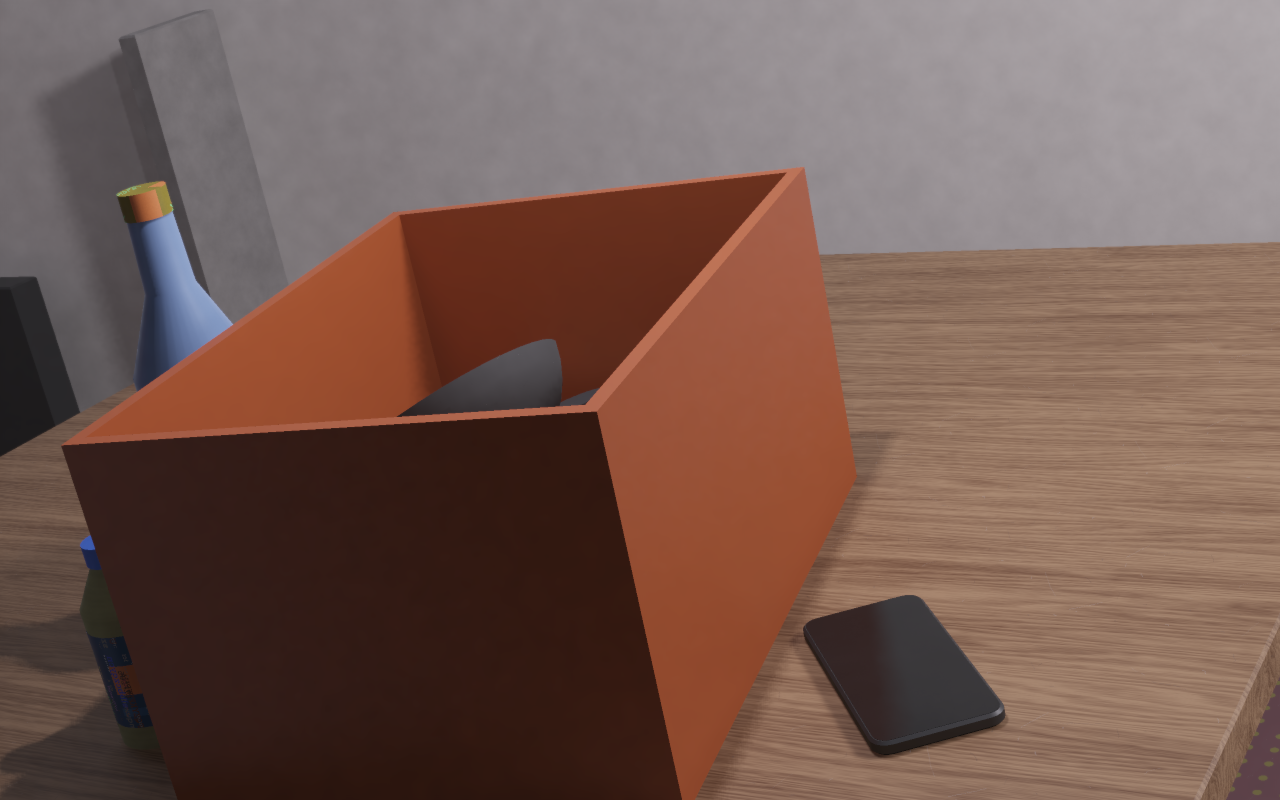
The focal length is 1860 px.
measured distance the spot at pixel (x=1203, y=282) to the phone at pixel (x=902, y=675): 0.636 m.
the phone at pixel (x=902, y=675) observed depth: 0.998 m.
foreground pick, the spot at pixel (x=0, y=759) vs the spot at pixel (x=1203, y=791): The spot at pixel (x=1203, y=791).
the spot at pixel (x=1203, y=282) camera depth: 1.497 m.
